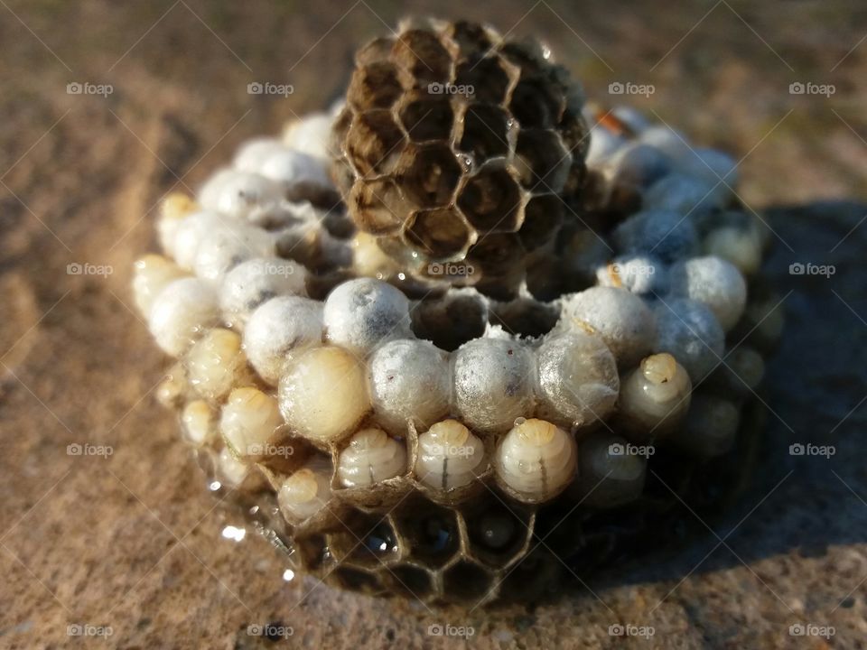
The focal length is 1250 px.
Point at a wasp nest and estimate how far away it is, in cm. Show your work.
Pixel: (449, 362)
Edge pixels: (160, 344), (774, 303)
Span in the image = √((774 − 160)² + (344 − 303)²) = 615 px
Physical span ≈ 4.7 cm
Distance = focal length × physical span / span in the image = 1250 × 4.7 / 615 = 9.6 cm
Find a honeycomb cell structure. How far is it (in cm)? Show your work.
Pixel: (461, 150)
Edge pixels: (420, 23), (504, 296)
Span in the image = √((504 − 420)² + (296 − 23)²) = 286 px
Physical span ≈ 2.2 cm
Distance = focal length × physical span / span in the image = 1250 × 2.2 / 286 = 9.6 cm
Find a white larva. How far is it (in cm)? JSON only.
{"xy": [323, 394], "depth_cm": 8.7}
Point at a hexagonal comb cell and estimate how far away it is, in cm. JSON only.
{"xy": [365, 541], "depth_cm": 9.5}
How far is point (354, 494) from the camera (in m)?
0.089
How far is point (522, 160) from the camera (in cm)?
9.5
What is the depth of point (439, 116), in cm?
9.7
